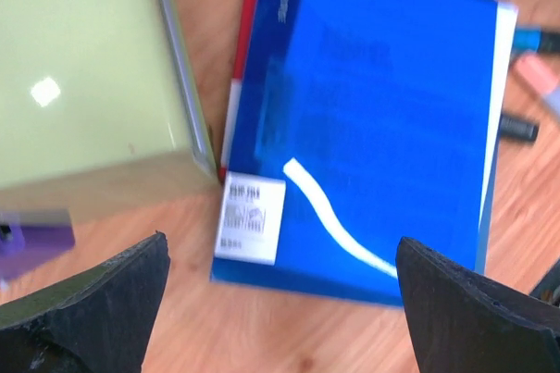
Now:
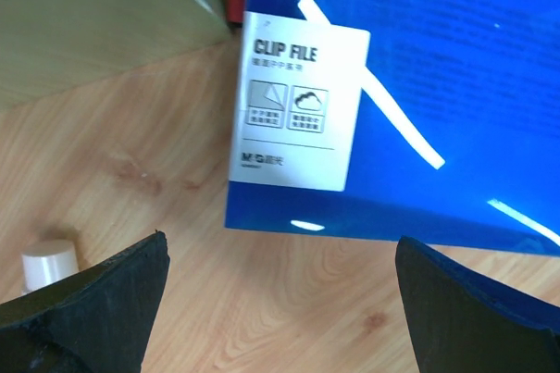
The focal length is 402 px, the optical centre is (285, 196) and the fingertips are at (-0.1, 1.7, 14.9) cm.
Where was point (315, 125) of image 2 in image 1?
[259, 229]
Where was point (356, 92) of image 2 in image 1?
[280, 212]
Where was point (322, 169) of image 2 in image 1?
[263, 252]
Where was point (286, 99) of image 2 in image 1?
[244, 214]
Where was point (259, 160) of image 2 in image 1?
[230, 245]
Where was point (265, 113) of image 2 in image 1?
[233, 221]
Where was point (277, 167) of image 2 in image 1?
[238, 250]
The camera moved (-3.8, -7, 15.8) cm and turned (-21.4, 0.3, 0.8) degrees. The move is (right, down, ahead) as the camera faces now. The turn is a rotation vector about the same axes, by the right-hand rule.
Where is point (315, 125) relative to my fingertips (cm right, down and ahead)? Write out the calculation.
Match in image 1: (259, 229)
Lens distortion: small
With the camera's turn undone = (259, 229) rotated by (21.4, -0.3, -0.8) degrees = (255, 76)
Shift in x = 255 − 315 = -60 px
Pixels from centre = 255 − 285 = -30 px
Depth = (focal length × move right − pixels from centre × move ahead) ÷ shift = (402 × (-3.8) − (-30) × 15.8) ÷ (-60) = (-1527.6 − (-474)) ÷ (-60) = -1053.6 ÷ (-60) = 17.6 cm
Right of the camera = (x − centre x) × depth ÷ focal length = (315 − 285) × 17.6 ÷ 402 = 1.3 cm
Down from the camera = (y − centre y) × depth ÷ focal length = (125 − 196) × 17.6 ÷ 402 = -3.1 cm
From the fingertips = (right, down, depth) − fingertips = (1.3, -3.1, 17.6) − (-0.1, 1.7, 14.9) = (1.4, -4.8, 2.7) cm
Between the fingers? no
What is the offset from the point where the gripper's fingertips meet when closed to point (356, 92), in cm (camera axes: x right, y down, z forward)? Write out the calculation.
Match in image 1: (280, 212)
Lens distortion: small
With the camera's turn undone = (280, 212) rotated by (21.4, -0.3, -0.8) degrees = (277, 57)
Shift in x = 277 − 356 = -79 px
Pixels from centre = 277 − 285 = -8 px
Depth = (focal length × move right − pixels from centre × move ahead) ÷ shift = (402 × (-3.8) − (-8) × 15.8) ÷ (-79) = (-1527.6 − (-126.4)) ÷ (-79) = -1401.2 ÷ (-79) = 17.7 cm
Right of the camera = (x − centre x) × depth ÷ focal length = (356 − 285) × 17.7 ÷ 402 = 3.1 cm
Down from the camera = (y − centre y) × depth ÷ focal length = (92 − 196) × 17.7 ÷ 402 = -4.6 cm
From the fingertips = (right, down, depth) − fingertips = (3.1, -4.6, 17.7) − (-0.1, 1.7, 14.9) = (3.2, -6.3, 2.8) cm
Between the fingers? no
